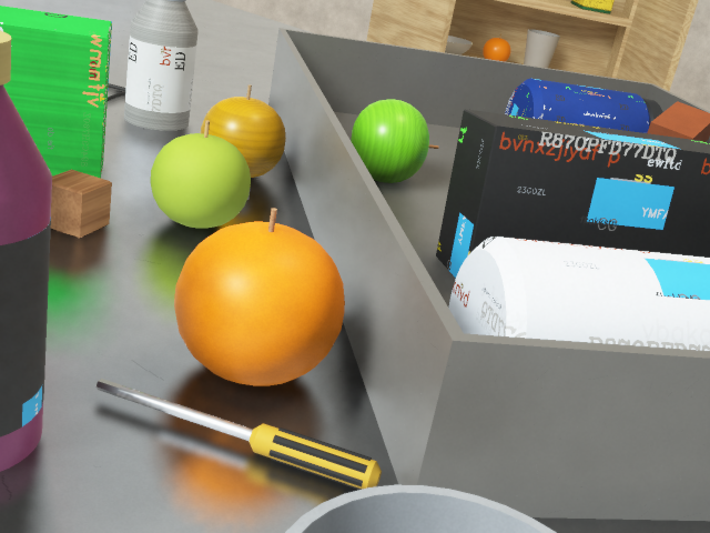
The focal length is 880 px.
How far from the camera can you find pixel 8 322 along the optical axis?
28.8 centimetres

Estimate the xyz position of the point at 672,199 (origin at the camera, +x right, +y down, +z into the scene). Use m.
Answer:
(0.187, -0.040, 0.516)

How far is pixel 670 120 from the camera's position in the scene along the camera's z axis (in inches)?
29.19

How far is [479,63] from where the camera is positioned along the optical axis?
0.877 m

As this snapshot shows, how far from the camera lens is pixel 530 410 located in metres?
0.317

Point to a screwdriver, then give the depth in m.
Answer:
(271, 442), 0.338 m

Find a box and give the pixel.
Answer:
[574,188]

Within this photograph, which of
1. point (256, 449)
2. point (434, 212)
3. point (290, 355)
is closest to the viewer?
point (256, 449)

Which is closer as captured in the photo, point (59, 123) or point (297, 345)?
point (297, 345)

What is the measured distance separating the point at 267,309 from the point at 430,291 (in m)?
0.067

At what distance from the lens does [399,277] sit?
36.7 centimetres

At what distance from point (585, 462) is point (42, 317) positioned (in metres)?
0.206

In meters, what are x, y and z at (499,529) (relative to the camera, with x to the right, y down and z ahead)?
(0.036, 0.065, 0.218)

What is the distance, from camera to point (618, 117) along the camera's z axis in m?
0.769

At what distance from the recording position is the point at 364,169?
0.462 m

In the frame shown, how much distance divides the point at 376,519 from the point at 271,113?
44.9cm

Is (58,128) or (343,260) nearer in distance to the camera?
(343,260)

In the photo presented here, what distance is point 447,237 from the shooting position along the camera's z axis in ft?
1.781

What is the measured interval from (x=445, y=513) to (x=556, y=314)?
5.73 inches

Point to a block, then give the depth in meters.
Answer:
[80,203], 0.491 meters
